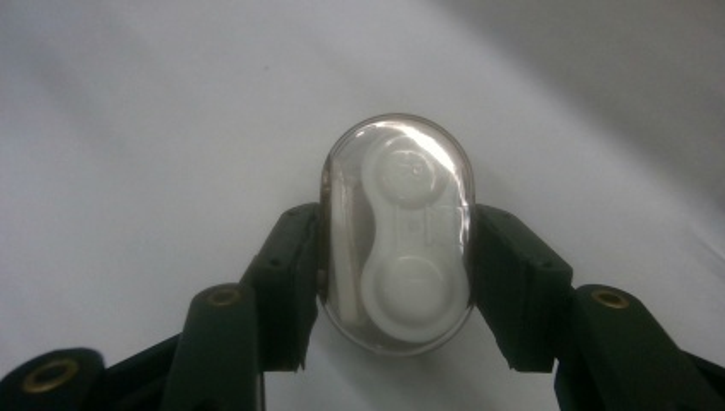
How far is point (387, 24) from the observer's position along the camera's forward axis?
0.160 metres

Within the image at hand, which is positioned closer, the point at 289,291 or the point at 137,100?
the point at 289,291

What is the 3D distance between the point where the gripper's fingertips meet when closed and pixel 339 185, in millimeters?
32

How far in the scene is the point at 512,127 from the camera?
0.469ft

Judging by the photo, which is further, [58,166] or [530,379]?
[58,166]

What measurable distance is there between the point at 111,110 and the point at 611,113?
19.9 cm

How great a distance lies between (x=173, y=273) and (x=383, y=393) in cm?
8.2

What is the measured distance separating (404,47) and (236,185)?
3.51 inches

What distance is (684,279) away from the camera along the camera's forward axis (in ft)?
0.406

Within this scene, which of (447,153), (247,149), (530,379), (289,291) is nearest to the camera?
(289,291)

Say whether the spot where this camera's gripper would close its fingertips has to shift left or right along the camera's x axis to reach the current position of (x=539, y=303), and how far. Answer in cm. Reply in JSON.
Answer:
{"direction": "right", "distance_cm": 2.2}

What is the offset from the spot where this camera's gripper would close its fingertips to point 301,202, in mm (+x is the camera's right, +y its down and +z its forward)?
(-31, -7, 23)

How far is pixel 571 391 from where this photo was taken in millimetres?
62

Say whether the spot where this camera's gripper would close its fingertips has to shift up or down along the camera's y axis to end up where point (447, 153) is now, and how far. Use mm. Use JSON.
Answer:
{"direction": "up", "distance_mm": 19}

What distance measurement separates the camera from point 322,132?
14.4 centimetres

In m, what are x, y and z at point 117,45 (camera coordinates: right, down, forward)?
(-0.106, -0.069, 0.160)

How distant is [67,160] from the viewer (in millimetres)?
144

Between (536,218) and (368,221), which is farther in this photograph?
(536,218)

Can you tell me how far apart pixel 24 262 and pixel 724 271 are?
24.2 cm

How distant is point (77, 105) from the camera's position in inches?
5.96

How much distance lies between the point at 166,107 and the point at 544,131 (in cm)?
15.0

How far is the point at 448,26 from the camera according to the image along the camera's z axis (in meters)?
0.158

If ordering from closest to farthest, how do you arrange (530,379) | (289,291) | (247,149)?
(289,291) < (530,379) < (247,149)

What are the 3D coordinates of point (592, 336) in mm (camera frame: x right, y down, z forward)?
(34, 20, 55)

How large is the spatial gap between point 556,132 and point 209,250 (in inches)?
5.36

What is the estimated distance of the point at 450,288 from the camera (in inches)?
3.11

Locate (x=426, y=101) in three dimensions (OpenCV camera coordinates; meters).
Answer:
(0.026, -0.041, 0.147)
